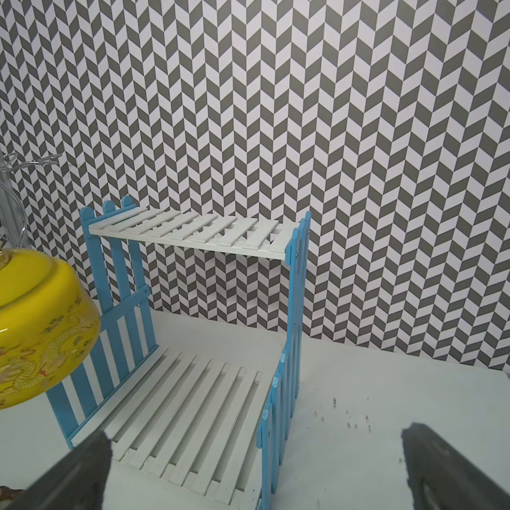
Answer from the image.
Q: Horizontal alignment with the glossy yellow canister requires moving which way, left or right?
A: Left.
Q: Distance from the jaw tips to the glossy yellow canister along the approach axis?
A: Around 12.1 cm.
